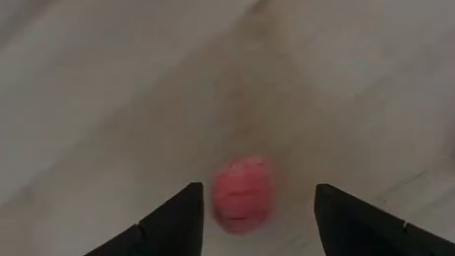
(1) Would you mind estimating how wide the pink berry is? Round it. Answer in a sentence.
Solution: The pink berry measures 2 cm across.
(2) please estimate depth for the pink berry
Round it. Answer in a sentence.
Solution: Looking through the camera, the pink berry is about 11 cm away.
